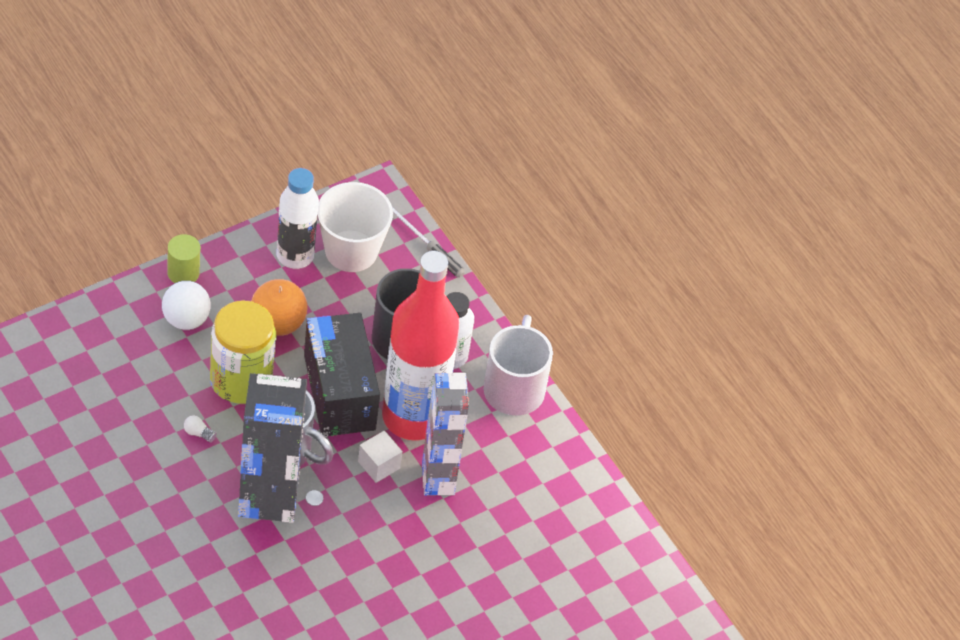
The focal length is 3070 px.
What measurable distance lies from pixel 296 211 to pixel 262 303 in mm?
118

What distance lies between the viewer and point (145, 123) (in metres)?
4.66

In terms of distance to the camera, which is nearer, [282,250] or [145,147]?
[282,250]

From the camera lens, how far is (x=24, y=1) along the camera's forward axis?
4778 millimetres

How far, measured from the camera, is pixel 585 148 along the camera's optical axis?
4.71m

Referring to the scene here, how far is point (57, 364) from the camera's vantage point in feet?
11.98

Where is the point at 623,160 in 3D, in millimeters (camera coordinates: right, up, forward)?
(220, 244, 4702)

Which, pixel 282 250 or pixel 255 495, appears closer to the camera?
pixel 255 495

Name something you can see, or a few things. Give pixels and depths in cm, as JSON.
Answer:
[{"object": "cup", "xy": [353, 224], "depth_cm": 379.8}, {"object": "block", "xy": [380, 456], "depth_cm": 357.4}]

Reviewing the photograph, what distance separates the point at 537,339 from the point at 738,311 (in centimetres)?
95.4

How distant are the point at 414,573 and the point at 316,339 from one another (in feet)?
1.00

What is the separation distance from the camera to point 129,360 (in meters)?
3.66

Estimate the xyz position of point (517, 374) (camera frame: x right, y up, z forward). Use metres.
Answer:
(0.044, -0.064, 3.605)

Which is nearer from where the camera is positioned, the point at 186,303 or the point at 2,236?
the point at 186,303

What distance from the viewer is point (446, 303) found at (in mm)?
3473

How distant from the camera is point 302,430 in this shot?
3480mm

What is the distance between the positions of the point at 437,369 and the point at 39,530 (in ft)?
1.61

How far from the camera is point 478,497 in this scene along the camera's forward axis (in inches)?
141.55
